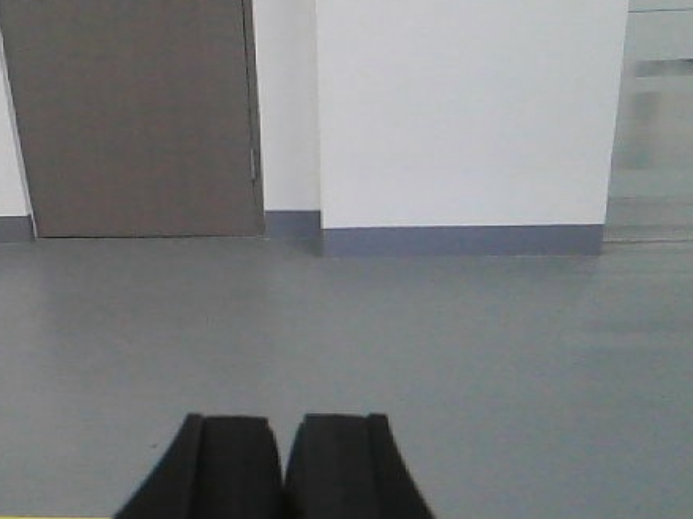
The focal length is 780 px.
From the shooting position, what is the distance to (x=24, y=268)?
274.4 centimetres

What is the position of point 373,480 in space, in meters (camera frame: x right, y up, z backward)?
(0.004, -0.031, -0.109)

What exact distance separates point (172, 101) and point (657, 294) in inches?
68.68

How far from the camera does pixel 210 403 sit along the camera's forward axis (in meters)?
1.820

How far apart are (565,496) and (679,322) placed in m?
0.898

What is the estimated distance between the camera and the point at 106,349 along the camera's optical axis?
213.6 centimetres

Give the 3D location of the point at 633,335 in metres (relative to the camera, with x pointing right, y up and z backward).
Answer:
(0.765, -0.204, -2.155)

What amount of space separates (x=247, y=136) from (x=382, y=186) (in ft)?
1.834

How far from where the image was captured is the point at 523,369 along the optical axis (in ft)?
6.515

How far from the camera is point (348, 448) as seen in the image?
11.6cm

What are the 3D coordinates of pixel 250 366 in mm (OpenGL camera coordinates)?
(-253, -283, -2028)

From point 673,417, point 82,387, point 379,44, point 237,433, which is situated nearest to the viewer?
point 237,433

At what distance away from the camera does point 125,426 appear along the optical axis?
5.800 ft

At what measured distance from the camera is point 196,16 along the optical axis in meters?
2.698

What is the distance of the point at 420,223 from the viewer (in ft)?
8.878

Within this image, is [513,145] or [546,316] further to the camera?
[513,145]

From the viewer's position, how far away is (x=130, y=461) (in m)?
1.646

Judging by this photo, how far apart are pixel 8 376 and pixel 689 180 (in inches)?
88.36

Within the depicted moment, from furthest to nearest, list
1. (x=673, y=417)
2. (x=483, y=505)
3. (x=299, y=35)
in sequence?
(x=299, y=35)
(x=673, y=417)
(x=483, y=505)

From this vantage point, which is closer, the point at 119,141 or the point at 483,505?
the point at 483,505

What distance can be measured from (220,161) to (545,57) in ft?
3.883

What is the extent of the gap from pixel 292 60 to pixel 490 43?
0.684m

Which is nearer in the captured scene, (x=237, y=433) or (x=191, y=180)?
(x=237, y=433)
